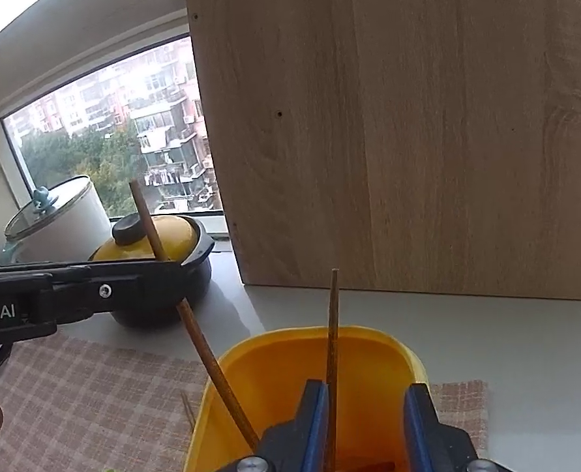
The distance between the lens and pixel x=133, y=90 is 0.575 meters.
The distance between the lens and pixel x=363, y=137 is 0.373 meters.
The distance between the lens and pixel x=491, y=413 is 0.283 meters.
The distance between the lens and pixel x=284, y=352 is 0.228 meters.
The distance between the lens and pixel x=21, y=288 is 0.095 meters.
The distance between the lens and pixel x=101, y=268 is 0.142 meters.
